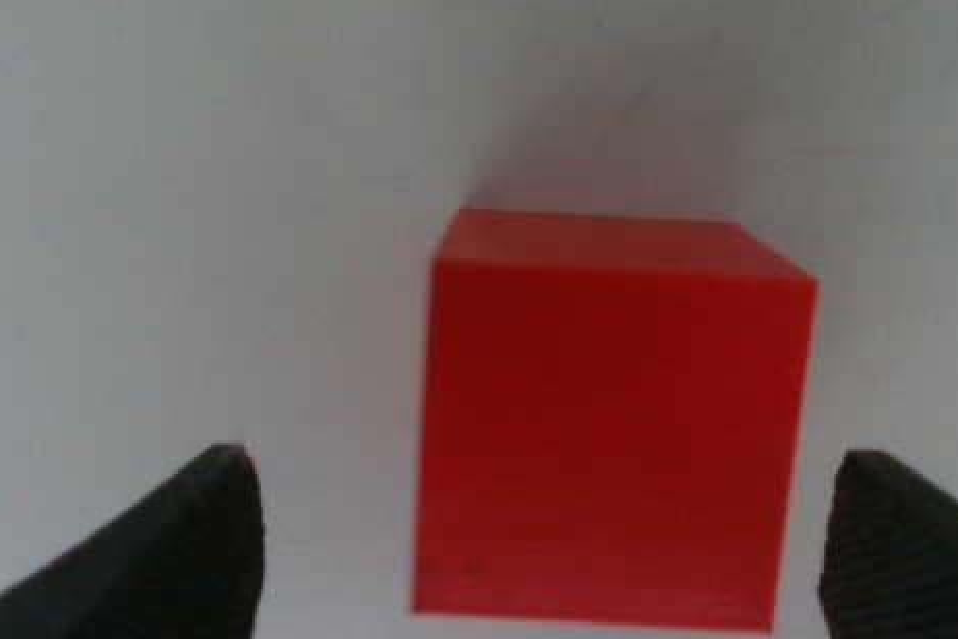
Quick sanity check: is the red cube near x=619, y=325 closer than 2 inches to the end effector tips? Answer yes or no.
Yes
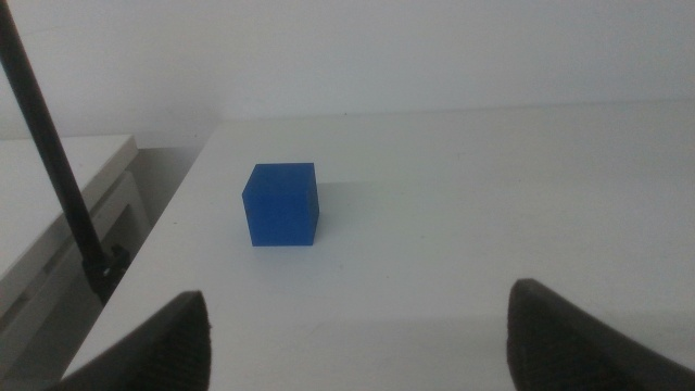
Quick sanity check: is the blue cube near x=280, y=194 closer than 17 inches to the end effector tips? Answer yes or no.
Yes
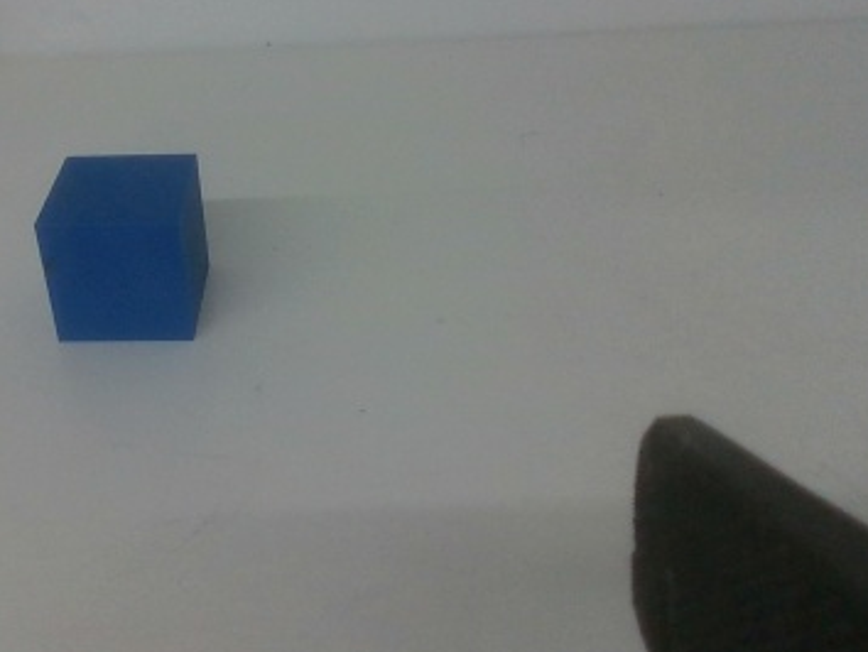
Quick sanity check: is the blue cube near x=121, y=226 closer than 4 inches to the end effector tips? Answer yes or no.
No
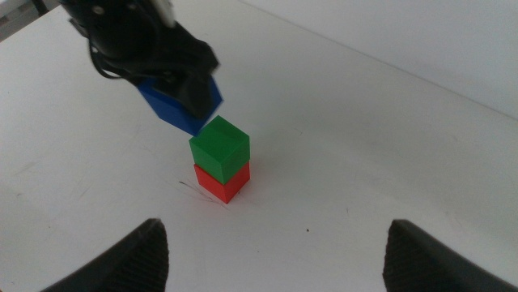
Quick sanity check: is the green cube near x=220, y=146 closer than 20 inches to the end effector tips? Answer yes or no.
Yes
